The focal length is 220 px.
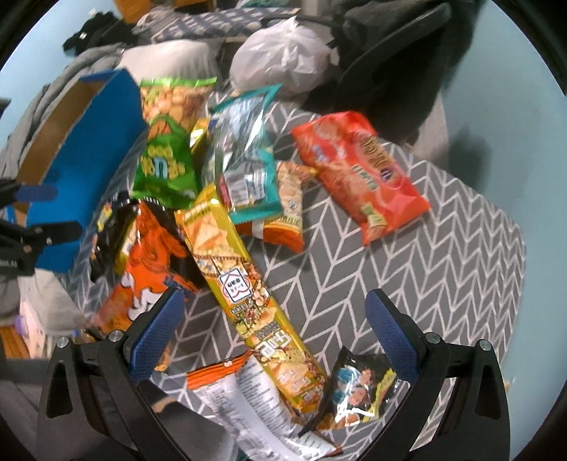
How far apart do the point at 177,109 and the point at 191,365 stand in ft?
0.792

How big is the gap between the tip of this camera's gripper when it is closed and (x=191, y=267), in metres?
0.083

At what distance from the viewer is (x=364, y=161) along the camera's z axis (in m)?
0.199

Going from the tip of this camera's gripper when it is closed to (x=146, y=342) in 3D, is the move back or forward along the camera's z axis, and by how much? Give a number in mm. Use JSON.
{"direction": "back", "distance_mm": 63}

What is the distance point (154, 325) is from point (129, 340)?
0.014 meters

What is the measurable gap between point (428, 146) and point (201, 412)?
0.994 meters

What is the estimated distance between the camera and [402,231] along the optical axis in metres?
0.200

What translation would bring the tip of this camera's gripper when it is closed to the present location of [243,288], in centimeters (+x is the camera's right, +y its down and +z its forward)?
(-2.4, 0.9, 3.4)

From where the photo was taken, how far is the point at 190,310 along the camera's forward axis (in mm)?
194

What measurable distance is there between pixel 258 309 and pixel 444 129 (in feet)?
3.390

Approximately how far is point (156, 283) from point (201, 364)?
0.338ft

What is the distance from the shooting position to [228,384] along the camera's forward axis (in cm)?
14.6

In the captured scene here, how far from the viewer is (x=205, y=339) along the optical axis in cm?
18.9

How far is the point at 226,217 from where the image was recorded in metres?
0.167

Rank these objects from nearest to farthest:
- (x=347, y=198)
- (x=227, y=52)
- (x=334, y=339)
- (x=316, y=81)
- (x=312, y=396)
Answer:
(x=312, y=396), (x=334, y=339), (x=347, y=198), (x=316, y=81), (x=227, y=52)

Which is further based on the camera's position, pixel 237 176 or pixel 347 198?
pixel 347 198

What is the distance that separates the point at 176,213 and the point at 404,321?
6.87 inches

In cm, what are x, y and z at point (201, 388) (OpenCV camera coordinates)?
(-6.4, 14.0, 14.9)

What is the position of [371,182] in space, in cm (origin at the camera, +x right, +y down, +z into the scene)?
(9.4, -4.5, 19.5)

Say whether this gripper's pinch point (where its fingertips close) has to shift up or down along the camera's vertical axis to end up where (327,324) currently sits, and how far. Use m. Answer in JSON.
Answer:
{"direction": "down", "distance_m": 0.051}

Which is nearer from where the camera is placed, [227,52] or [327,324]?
[327,324]

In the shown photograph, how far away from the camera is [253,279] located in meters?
0.164

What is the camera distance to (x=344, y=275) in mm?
195

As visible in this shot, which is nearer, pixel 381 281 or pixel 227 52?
pixel 381 281

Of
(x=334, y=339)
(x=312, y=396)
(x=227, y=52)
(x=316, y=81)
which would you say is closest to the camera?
(x=312, y=396)

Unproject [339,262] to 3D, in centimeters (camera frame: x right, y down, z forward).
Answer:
(6.1, 3.1, 19.8)

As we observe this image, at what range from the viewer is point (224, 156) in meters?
0.176
